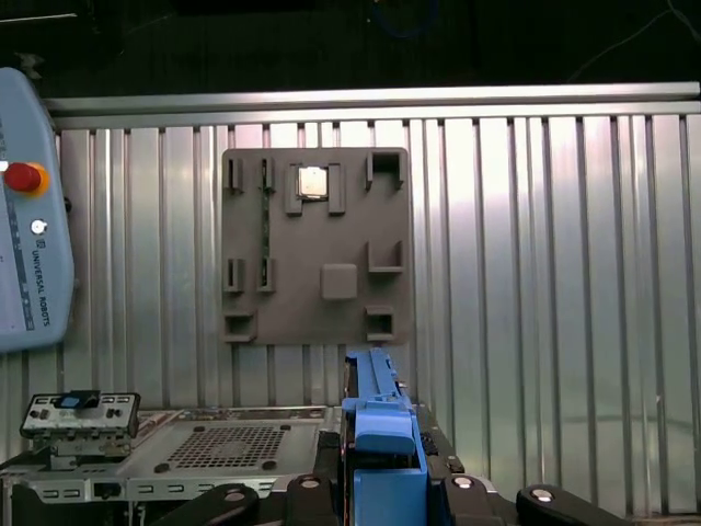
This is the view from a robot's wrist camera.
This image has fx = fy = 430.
Question: Would you say the disk at x=378, y=421 is behind the spot at pixel x=91, y=447, depth-wise, from the camera's view?
Answer: No

Question: In this picture, how far from the camera is the spot at pixel x=262, y=41?
Answer: 131.0cm

Question: Looking at this photo, what's the depth of the spot at pixel x=387, y=456?
Answer: 12.7cm

Question: How far from the spot at pixel x=387, y=456 is the disk at x=378, y=421?
Answer: 1.1cm

Question: The spot at pixel x=96, y=276 — depth?
Answer: 48.3cm

